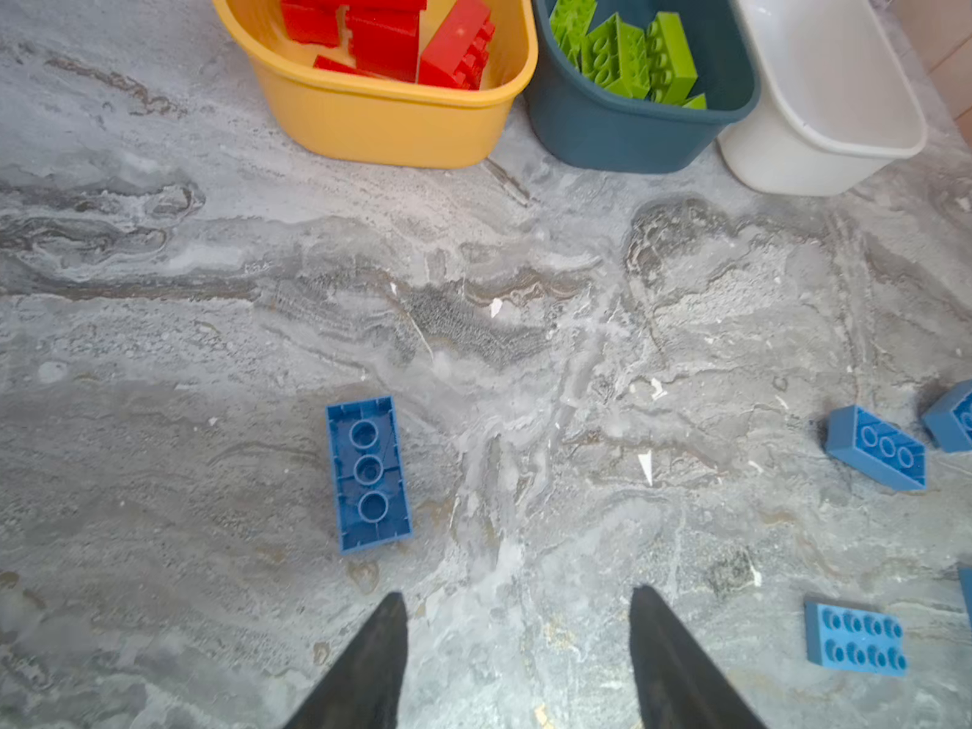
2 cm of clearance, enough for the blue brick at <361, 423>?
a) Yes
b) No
b) No

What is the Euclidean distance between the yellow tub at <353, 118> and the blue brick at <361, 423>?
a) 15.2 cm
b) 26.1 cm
a) 15.2 cm

